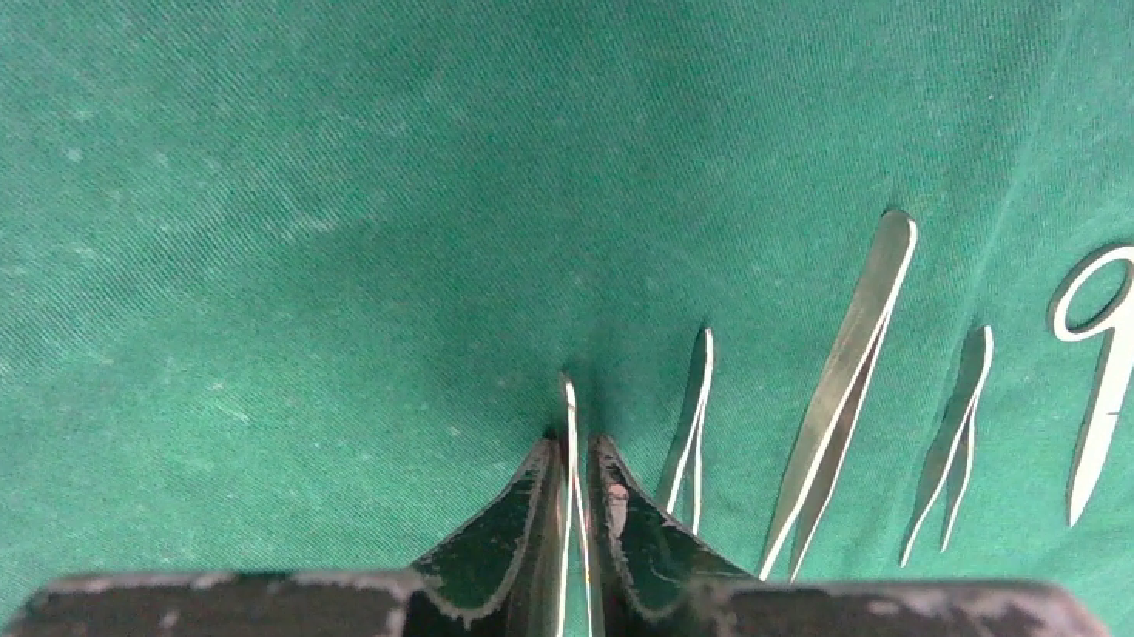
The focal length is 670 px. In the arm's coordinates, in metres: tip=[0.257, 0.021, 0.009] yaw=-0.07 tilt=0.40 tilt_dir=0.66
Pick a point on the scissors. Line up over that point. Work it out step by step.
Scissors: pixel (1125, 316)
Where the gripper would land: (570, 451)
Gap right in the image ~ 0.158 m
Gap up in the image ~ 0.007 m
Image right, in the arm's axes = (cos(yaw), sin(yaw)) = (cos(-0.07), sin(-0.07)) = (0.998, -0.070)
Image up, in the arm's axes = (-sin(yaw), cos(yaw)) = (0.070, 0.998)
Move = gap right * image right + gap up * image up = 0.158 * (0.998, -0.070) + 0.007 * (0.070, 0.998) = (0.158, -0.004) m
Target = tip + move = (0.257, 0.021) + (0.158, -0.004) = (0.415, 0.017) m
Length of the move = sqrt(0.158**2 + (-0.004)**2) = 0.158 m
Lined up before moving (within 0.02 m)? 0.158 >= 0.02, so no
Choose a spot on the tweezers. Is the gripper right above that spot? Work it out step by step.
Tweezers: pixel (816, 458)
Where the gripper would land: (570, 451)
Gap right in the image ~ 0.067 m
Gap up in the image ~ -0.019 m
Image right, in the arm's axes = (cos(yaw), sin(yaw)) = (cos(-0.07), sin(-0.07)) = (0.998, -0.070)
Image up, in the arm's axes = (-sin(yaw), cos(yaw)) = (0.070, 0.998)
Move = gap right * image right + gap up * image up = 0.067 * (0.998, -0.070) + (-0.019) * (0.070, 0.998) = (0.066, -0.024) m
Target = tip + move = (0.257, 0.021) + (0.066, -0.024) = (0.323, -0.003) m
Length of the move = sqrt(0.066**2 + (-0.024)**2) = 0.070 m
Lined up (within 0.02 m)? 0.070 >= 0.02, so no
